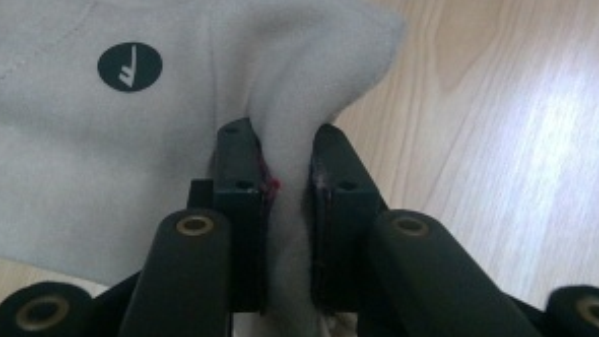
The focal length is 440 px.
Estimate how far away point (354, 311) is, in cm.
8.2
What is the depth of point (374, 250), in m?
0.070
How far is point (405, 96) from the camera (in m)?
0.188
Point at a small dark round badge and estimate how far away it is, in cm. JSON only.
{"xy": [128, 63], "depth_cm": 11.9}
